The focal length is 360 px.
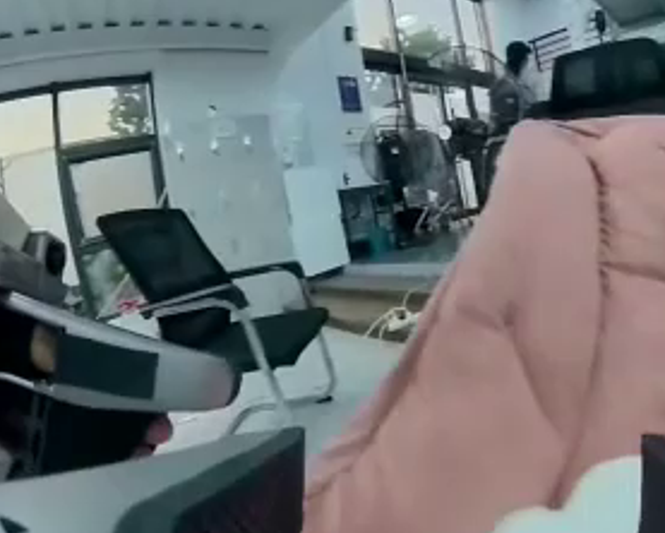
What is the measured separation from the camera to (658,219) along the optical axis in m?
0.290

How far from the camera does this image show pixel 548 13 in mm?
5926

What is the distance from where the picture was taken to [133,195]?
3724 millimetres

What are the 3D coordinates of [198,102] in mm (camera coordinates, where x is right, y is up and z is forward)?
(-1464, 1659, 3726)

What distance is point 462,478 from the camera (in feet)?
0.824

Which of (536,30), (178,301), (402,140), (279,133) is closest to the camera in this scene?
(178,301)

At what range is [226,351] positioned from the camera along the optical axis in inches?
48.81

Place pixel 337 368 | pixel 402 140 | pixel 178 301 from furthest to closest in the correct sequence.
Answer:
pixel 402 140 > pixel 337 368 > pixel 178 301

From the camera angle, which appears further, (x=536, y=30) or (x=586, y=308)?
(x=536, y=30)

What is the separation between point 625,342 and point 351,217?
408.8 centimetres

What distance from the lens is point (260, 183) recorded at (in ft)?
11.648

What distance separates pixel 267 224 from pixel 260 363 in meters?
2.593

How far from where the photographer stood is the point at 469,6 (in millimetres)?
6308

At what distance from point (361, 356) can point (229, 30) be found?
369.8 centimetres

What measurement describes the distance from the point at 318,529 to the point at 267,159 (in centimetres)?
361.0

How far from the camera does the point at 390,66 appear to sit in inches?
207.71

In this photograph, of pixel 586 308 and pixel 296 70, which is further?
pixel 296 70

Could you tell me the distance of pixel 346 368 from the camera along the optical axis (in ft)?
6.577

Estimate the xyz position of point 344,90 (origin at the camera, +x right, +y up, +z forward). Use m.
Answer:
(0.059, 2.273, 4.521)

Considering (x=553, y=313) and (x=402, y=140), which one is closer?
(x=553, y=313)

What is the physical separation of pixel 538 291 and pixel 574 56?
0.886 meters

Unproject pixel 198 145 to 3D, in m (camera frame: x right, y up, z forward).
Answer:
(-1.225, 1.044, 3.256)

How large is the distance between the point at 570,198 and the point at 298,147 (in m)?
3.794
